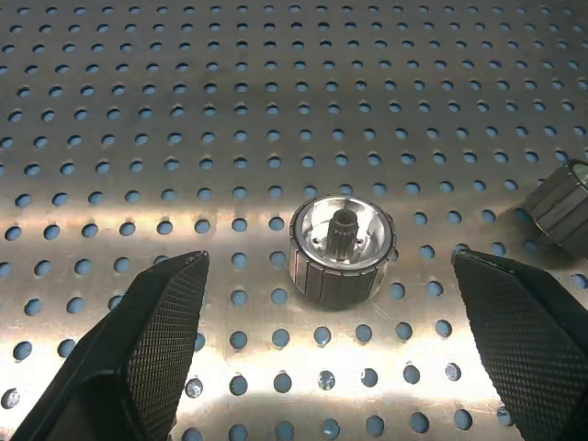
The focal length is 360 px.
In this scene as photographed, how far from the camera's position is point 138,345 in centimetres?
6.2

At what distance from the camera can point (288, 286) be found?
0.18m

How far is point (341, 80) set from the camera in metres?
0.24

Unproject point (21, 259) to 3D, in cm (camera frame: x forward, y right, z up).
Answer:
(18.0, -13.4, -2.0)

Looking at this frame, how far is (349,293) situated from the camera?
0.16m

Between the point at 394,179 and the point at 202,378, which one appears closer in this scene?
the point at 202,378

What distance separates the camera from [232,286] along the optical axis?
0.18 metres

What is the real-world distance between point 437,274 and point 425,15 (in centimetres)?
21.1

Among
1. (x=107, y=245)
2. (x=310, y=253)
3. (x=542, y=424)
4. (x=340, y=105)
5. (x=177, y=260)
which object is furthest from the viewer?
(x=340, y=105)

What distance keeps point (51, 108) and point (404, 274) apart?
23.4 cm

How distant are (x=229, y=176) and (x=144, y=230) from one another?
0.177 ft

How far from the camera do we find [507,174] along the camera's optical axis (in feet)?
0.70

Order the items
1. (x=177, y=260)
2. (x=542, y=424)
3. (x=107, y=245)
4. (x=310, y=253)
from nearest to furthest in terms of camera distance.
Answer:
1. (x=542, y=424)
2. (x=177, y=260)
3. (x=310, y=253)
4. (x=107, y=245)

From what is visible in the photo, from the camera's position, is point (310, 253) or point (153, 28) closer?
point (310, 253)

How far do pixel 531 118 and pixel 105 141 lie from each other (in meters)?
0.27

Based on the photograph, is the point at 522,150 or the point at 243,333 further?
the point at 522,150

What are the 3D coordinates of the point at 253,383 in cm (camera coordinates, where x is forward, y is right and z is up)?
(15.9, -1.6, -7.2)

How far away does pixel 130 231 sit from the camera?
192 mm

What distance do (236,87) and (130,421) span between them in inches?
8.60

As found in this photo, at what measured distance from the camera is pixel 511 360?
0.08m

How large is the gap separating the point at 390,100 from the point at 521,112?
87 millimetres

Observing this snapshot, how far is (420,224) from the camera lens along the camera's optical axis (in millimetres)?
198

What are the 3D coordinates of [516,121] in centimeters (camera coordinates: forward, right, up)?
(23.3, 14.8, 6.3)
